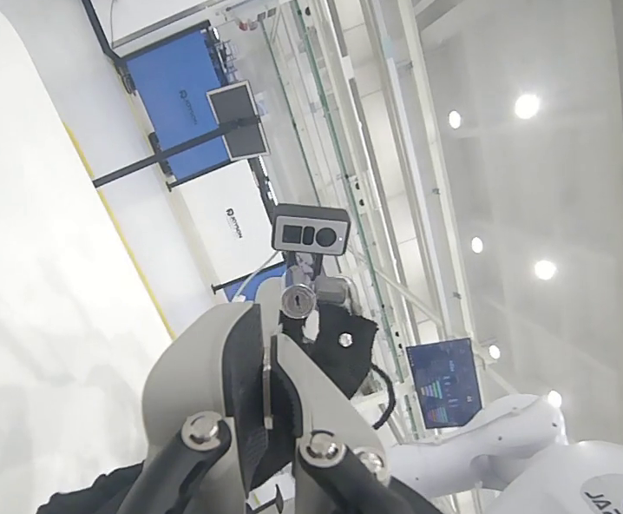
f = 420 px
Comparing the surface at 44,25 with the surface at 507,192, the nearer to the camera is the surface at 44,25.
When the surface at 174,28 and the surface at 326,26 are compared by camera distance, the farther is the surface at 326,26.
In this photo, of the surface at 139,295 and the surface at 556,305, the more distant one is the surface at 556,305.
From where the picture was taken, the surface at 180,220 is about 4.52 m away.
